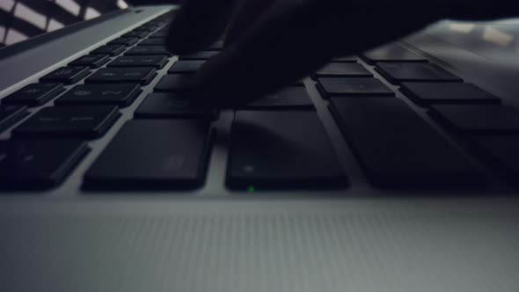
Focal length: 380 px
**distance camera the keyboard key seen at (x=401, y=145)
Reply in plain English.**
It's 0.070 meters away.

